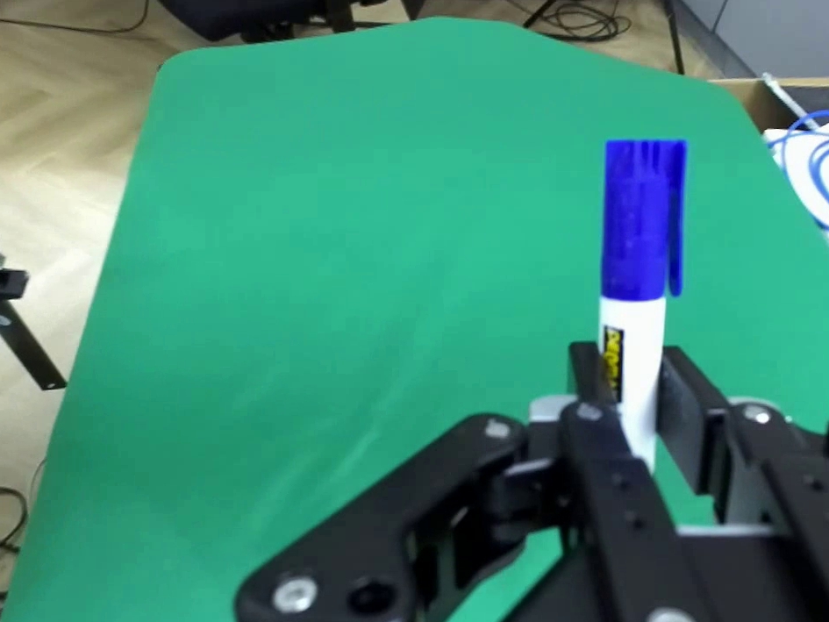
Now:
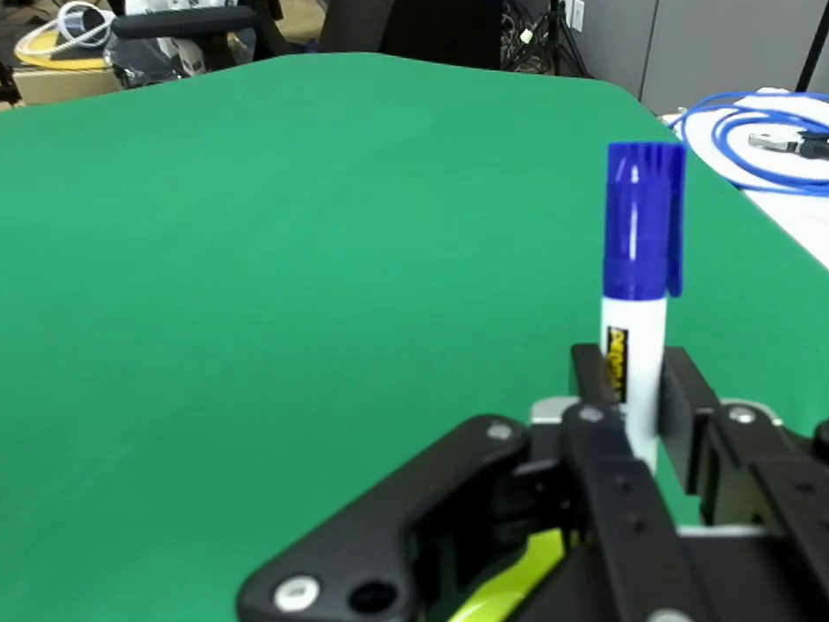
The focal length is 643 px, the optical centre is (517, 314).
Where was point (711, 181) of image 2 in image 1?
[805, 225]
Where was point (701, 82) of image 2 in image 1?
[783, 25]
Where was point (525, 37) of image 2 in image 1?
out of view
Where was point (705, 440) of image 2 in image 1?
on the gripper
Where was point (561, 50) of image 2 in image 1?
out of view
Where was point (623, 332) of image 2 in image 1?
moved
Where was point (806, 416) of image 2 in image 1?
out of view
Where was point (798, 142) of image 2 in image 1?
out of view
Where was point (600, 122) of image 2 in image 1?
[713, 139]
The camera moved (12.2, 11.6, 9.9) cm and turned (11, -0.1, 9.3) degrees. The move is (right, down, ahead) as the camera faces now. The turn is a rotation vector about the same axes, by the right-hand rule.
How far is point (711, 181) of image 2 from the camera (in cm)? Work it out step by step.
Same point in image 1: (805, 225)
Lens distortion: small
Without the rotation = (805, 225) rotated by (-11, 0.1, -9.3) degrees = (794, 304)
Shift in y = 304 - 181 = 123 px
Pixels from centre = 304 - 314 = -10 px
Depth = (focal length * move down - pixels from centre * move ahead) / shift = (643 * 11.6 - (-10) * 9.9) / 123 = (7458.8 - (-99)) / 123 = 7557.8 / 123 = 61.4 cm
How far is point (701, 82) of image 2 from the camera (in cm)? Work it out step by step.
Same point in image 1: (783, 25)
Lens distortion: small
Without the rotation = (783, 25) rotated by (-11, 0.1, -9.3) degrees = (729, 127)
Shift in y = 127 - 82 = 45 px
Pixels from centre = 127 - 314 = -187 px
Depth = (focal length * move down - pixels from centre * move ahead) / shift = (643 * 11.6 - (-187) * 9.9) / 45 = (7458.8 - (-1851.3)) / 45 = 9310.1 / 45 = 206.9 cm
